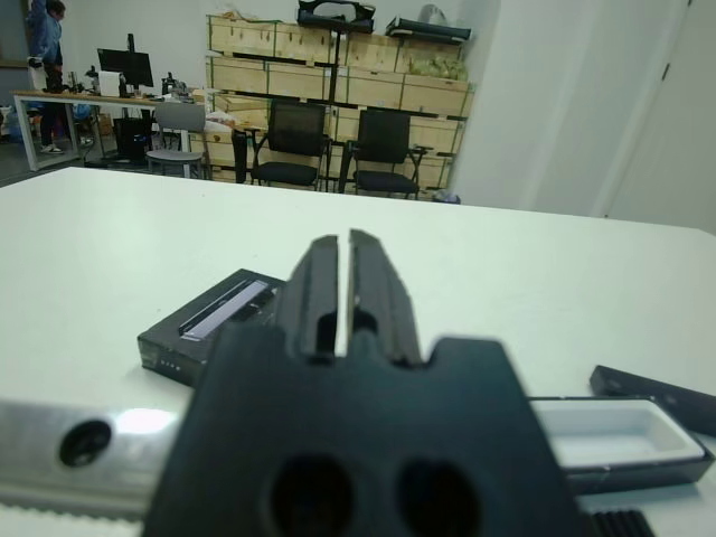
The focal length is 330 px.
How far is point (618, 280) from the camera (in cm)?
41.9
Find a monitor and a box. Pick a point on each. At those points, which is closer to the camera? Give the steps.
Monitor: at (132, 64), depth ≈ 264.1 cm
Box: at (175, 347), depth ≈ 20.4 cm
Depths: 20.4 < 264.1
Answer: box
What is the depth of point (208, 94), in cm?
214.3
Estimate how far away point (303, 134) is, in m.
2.039
